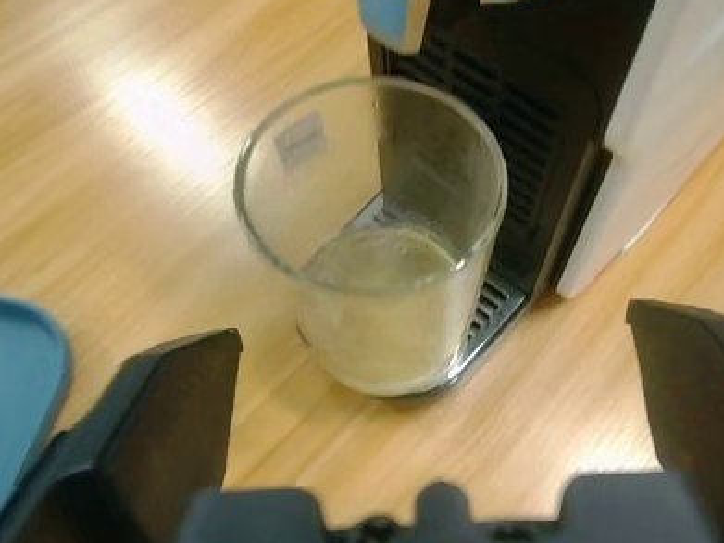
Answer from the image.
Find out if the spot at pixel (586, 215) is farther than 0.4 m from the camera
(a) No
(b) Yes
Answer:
a
